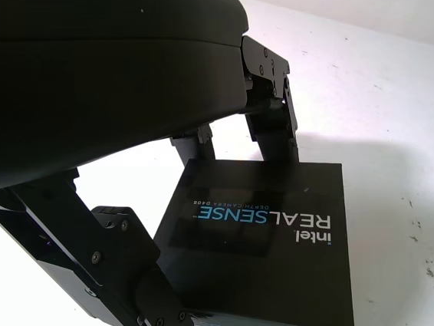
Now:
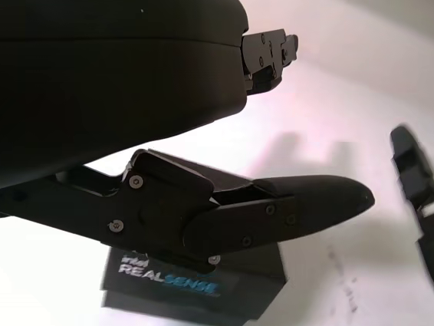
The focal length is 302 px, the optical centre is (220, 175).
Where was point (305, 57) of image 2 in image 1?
[386, 31]
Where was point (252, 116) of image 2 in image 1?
[322, 105]
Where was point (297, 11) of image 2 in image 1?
out of view
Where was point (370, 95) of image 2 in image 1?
out of view
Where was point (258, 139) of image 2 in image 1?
[328, 133]
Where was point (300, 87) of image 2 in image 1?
[380, 67]
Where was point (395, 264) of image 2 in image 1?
out of view
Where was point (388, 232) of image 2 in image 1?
out of view
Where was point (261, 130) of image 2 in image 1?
[332, 121]
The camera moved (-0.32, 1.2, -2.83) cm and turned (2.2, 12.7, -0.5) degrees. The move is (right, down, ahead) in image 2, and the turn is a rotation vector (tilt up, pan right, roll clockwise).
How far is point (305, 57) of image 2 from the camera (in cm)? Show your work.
Match in image 1: (386, 31)
Lens distortion: small
Corrected for the turn = (386, 31) rotated by (-2.2, -12.7, 0.5) degrees = (306, 58)
Parallax in x = 306 − 305 = 1 px, too small to triangulate
Depth ≈ 68.9 cm
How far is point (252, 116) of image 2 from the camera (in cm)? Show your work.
Match in image 1: (322, 105)
Lens distortion: small
Corrected for the turn = (322, 105) rotated by (-2.2, -12.7, 0.5) degrees = (252, 121)
Parallax in y = 121 − 116 = 5 px, too small to triangulate
Depth ≈ 43.3 cm
